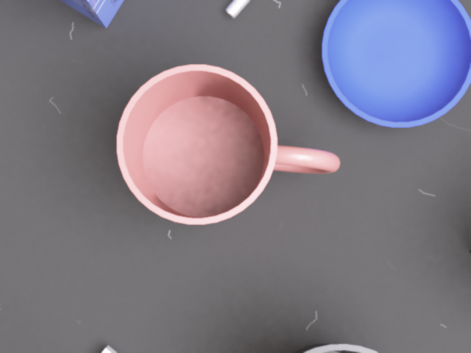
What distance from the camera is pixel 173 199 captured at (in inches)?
20.93

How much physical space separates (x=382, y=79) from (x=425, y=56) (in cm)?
3.0

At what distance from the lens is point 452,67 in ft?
1.735

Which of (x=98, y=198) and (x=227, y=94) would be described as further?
(x=98, y=198)

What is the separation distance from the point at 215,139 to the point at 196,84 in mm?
55

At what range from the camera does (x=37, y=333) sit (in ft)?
1.745

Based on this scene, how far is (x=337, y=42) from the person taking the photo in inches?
20.81

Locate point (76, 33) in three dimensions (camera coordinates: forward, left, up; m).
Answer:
(0.540, 0.098, 0.088)

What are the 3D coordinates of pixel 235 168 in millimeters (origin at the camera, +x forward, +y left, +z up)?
(532, 0, 5)

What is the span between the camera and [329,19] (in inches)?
20.31

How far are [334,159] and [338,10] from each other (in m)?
0.104

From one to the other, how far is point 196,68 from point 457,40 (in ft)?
0.584

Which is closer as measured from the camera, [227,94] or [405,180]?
[227,94]

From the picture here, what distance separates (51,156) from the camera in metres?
0.537

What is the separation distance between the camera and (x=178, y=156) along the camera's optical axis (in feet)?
1.748

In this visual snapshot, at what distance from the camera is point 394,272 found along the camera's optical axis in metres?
0.534
